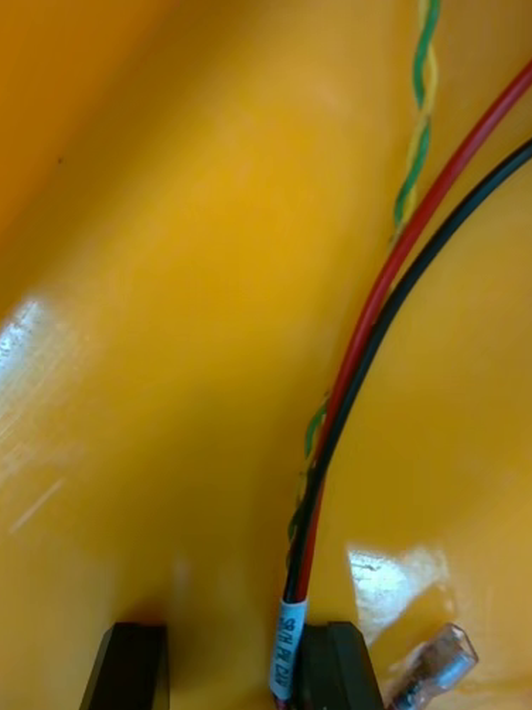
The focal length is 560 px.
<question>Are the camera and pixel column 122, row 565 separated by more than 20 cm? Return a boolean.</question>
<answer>false</answer>
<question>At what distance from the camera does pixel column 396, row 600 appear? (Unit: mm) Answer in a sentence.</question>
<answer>The distance from the camera to pixel column 396, row 600 is 109 mm.</answer>
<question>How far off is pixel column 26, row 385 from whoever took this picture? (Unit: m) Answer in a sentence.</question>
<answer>Relative to the camera, pixel column 26, row 385 sits at a depth of 0.087 m.</answer>
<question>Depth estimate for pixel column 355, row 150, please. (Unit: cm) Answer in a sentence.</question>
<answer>From the lens, pixel column 355, row 150 is about 8.3 cm away.</answer>
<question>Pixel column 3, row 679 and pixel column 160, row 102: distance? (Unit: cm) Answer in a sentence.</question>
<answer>As the crow flies, pixel column 3, row 679 to pixel column 160, row 102 is 11.0 cm.</answer>
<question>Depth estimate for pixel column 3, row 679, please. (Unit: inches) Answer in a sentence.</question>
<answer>Along the camera's viewing axis, pixel column 3, row 679 is 4.2 in out.</answer>
